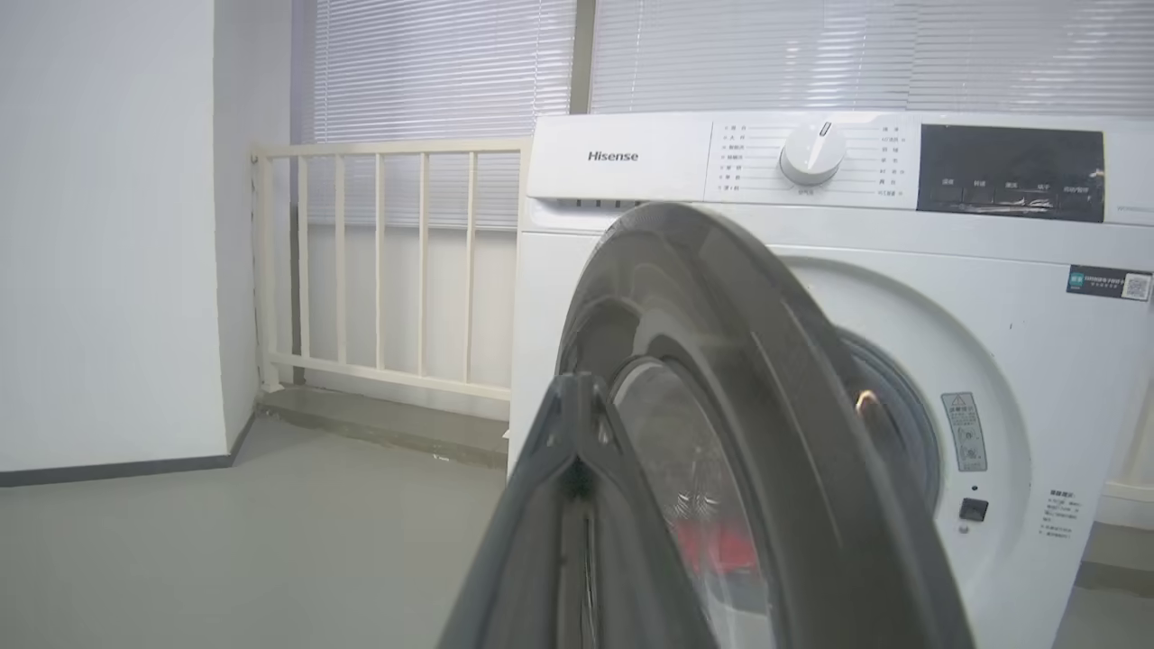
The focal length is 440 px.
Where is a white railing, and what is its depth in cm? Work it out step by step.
Location: (422, 147)
Edges: (391, 142), (395, 383)
Apparent size = √((395 − 391)² + (383 − 142)²) = 241 px
Physical size ≈ 74.1 cm
Depth = focal length × physical size ÷ apparent size = 440 × 74.1 ÷ 241 = 135.3 cm
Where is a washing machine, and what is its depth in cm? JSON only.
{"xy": [951, 228], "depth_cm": 39.0}
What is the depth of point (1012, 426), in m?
0.404
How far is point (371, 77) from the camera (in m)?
1.397
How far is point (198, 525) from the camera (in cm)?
99.8
